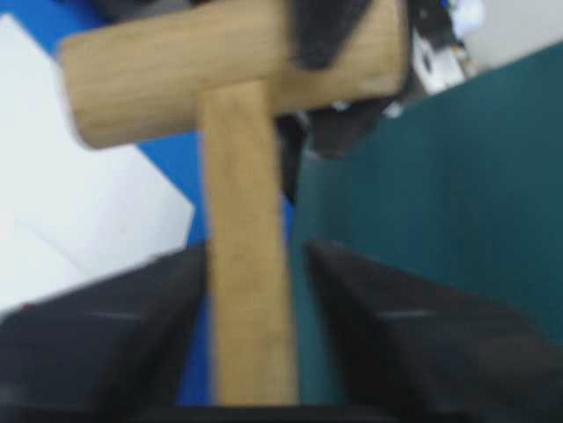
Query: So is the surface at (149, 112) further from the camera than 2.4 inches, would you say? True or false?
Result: True.
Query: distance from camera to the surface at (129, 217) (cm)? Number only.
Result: 46.4
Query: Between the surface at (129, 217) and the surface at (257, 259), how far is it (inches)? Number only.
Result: 14.3
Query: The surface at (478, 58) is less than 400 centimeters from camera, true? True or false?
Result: True.
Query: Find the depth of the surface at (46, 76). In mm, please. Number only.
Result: 439
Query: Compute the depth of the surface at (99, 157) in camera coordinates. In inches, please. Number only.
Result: 18.1
